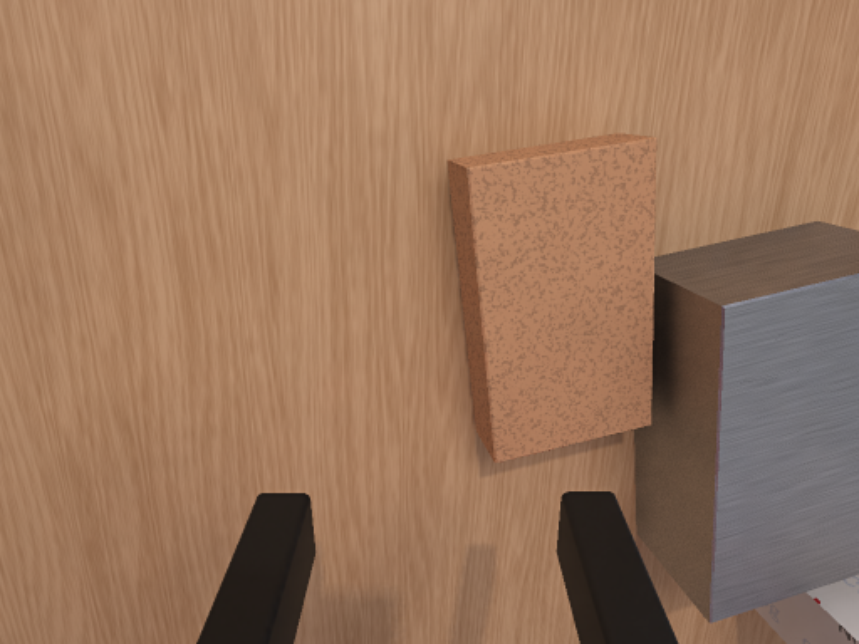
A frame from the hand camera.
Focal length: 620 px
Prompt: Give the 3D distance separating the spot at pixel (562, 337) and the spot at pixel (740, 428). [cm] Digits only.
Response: 7.5

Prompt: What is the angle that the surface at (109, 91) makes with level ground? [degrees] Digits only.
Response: 0

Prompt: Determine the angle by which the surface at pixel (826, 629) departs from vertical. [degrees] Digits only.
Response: 0

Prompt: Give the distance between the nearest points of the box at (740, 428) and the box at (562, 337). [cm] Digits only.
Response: 0.5

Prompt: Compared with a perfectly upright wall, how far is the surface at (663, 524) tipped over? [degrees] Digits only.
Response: 0

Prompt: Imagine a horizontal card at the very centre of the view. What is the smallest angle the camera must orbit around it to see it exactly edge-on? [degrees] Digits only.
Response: 66

